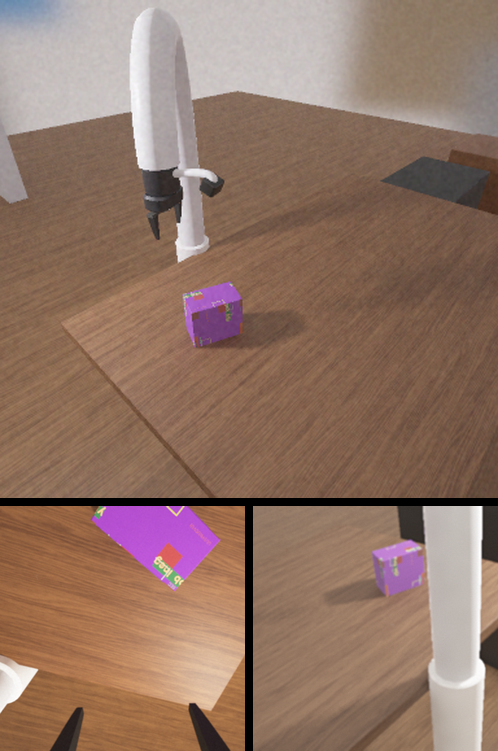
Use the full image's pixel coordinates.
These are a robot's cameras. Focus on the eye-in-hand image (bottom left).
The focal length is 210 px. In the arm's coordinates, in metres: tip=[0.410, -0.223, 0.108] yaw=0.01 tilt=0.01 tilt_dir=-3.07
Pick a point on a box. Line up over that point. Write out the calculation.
Box: at (159, 538)
Spot straight below the gripper: (133, 609)
Error right in the picture ≈ 0.026 m
Error up in the picture ≈ 0.096 m
Picture right, in the arm's axes = (cos(yaw), sin(yaw)) = (cos(0.01), sin(0.01)) = (1.000, 0.010)
Picture up, in the arm's axes = (-sin(yaw), cos(yaw)) = (-0.010, 1.000)
Move = error right × picture right + error up × picture up = 0.026 × (1.000, 0.010) + 0.096 × (-0.010, 1.000) = (0.025, 0.096) m
Goal = tip + move = (0.410, -0.223) + (0.025, 0.096) = (0.435, -0.127) m
Length of the move = √(0.025² + 0.096²) = 0.099 m
Lined up before the move (within 0.02 m)? 0.099 ≥ 0.02, so no
